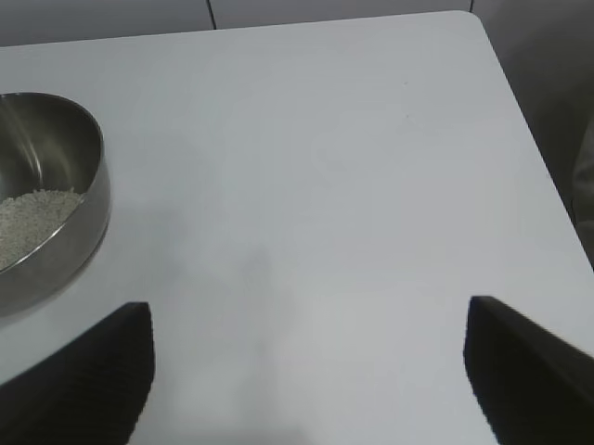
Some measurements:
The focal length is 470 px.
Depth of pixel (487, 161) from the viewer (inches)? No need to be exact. 17 inches
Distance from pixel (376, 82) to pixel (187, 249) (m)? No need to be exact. 0.28 meters
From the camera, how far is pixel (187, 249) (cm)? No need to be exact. 39 centimeters
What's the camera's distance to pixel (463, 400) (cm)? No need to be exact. 31 centimeters
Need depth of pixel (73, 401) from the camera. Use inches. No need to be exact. 3 inches
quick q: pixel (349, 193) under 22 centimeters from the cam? No
